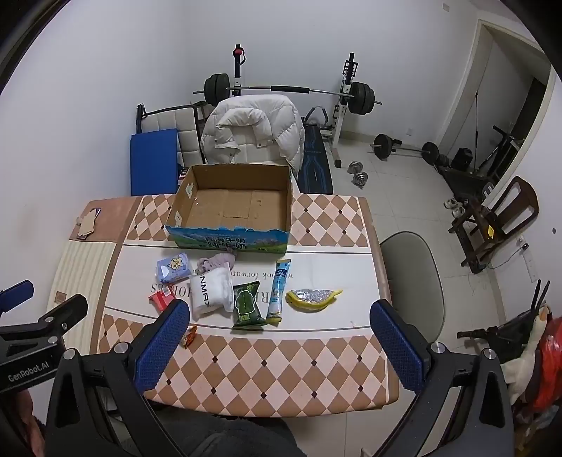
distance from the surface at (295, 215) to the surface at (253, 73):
181.8 centimetres
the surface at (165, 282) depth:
52.1 centimetres
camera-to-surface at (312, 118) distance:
203.4 centimetres
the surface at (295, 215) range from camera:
68.9 centimetres
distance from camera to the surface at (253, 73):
163.2 centimetres
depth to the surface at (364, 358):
45.5 centimetres
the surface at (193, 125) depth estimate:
105.0 centimetres
